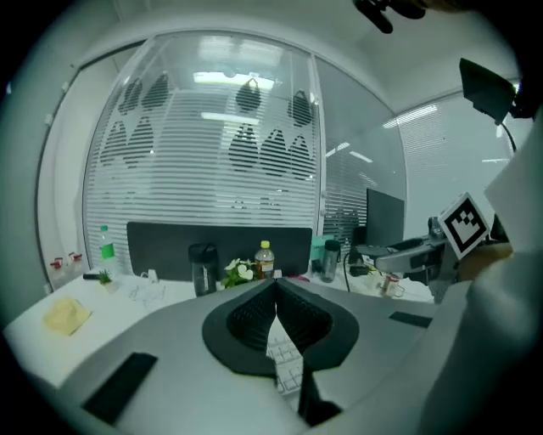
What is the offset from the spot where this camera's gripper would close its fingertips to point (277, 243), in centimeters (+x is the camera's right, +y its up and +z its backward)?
(1.1, -5.5, -41.0)

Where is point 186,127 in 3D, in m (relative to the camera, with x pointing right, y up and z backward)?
(-0.373, 0.388, -0.426)

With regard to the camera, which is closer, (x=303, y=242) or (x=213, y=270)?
(x=213, y=270)

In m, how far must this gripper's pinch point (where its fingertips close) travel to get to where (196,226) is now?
0.417

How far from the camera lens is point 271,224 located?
1.878ft

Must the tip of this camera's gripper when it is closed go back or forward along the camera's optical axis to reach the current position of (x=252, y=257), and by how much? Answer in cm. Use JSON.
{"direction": "forward", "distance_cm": 38.4}

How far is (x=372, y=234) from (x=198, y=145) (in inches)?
36.29

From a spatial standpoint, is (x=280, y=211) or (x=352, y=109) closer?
(x=280, y=211)

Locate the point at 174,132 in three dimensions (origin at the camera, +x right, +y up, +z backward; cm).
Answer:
(-42.3, 36.8, -41.1)

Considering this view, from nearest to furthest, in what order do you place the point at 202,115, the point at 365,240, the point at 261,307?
the point at 261,307 → the point at 202,115 → the point at 365,240

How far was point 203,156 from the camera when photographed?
0.467 metres

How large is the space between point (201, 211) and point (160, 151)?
32.3 cm

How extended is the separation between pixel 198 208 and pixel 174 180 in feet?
0.518

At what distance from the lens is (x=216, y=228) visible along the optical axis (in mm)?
441

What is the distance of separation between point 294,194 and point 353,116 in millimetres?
770

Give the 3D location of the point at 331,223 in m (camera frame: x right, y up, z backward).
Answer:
(0.328, -0.033, -0.676)

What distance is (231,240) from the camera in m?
0.460

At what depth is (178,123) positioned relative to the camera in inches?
16.18

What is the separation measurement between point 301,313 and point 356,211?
85.4cm

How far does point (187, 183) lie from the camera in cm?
45.6

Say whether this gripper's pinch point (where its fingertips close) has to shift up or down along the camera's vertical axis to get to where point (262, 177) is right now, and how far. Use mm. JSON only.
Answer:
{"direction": "up", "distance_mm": 228}

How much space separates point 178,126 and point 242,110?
0.301 m

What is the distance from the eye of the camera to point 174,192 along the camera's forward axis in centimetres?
44.0

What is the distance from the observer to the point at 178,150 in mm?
429

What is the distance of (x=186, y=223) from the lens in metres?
0.462

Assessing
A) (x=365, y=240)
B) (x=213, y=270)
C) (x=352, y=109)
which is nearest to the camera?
(x=213, y=270)

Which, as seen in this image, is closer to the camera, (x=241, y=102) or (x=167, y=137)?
(x=167, y=137)
